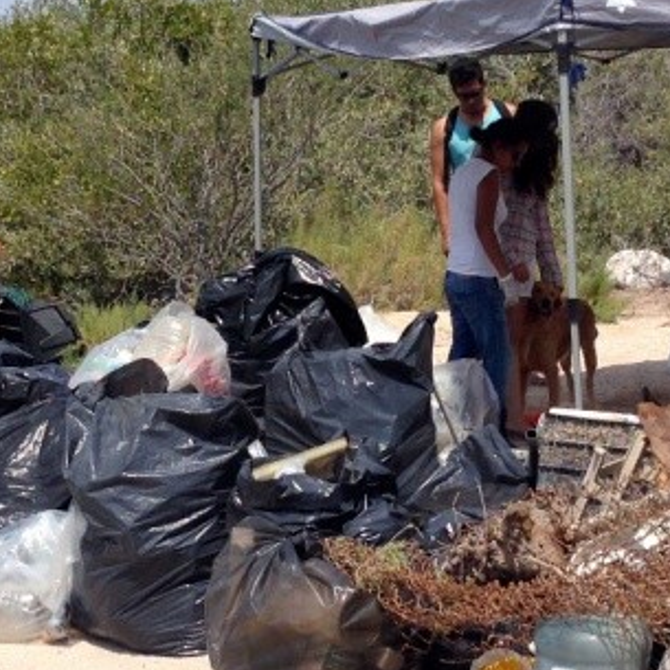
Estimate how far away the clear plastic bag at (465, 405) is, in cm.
675.8
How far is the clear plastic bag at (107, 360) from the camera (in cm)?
738.7
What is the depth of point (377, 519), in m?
5.43
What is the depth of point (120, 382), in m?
6.64
